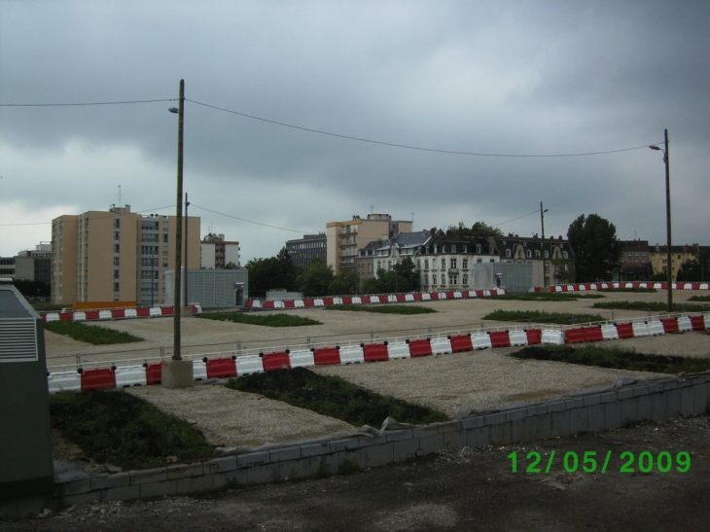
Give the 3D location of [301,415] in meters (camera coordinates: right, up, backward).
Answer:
(-1.16, -3.22, -13.69)

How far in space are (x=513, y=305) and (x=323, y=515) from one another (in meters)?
43.5

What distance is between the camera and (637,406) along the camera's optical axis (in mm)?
14320

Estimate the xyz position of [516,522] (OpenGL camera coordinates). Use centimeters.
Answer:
(207, -328, -812)

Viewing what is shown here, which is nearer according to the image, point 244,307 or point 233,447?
point 233,447

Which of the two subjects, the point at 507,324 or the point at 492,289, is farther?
the point at 492,289

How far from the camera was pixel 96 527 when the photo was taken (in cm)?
796

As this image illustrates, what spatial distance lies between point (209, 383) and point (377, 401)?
6201 millimetres

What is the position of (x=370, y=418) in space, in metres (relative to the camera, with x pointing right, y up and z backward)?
(0.31, -3.10, -12.90)

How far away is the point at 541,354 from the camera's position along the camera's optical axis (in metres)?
22.2

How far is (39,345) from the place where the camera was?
9.06 metres

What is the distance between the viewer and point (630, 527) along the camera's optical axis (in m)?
8.00

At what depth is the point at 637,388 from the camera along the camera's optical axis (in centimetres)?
1426

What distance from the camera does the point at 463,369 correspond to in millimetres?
20312

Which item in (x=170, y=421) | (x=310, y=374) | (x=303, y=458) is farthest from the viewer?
(x=310, y=374)

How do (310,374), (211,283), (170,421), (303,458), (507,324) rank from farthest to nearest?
(211,283), (507,324), (310,374), (170,421), (303,458)

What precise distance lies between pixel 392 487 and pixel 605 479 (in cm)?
339

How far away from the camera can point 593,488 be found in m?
9.55

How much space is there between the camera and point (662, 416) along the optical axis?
1484 cm

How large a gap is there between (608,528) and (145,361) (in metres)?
15.5

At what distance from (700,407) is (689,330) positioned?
1645 cm

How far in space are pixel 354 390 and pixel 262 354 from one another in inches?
211

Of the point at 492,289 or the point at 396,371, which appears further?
the point at 492,289
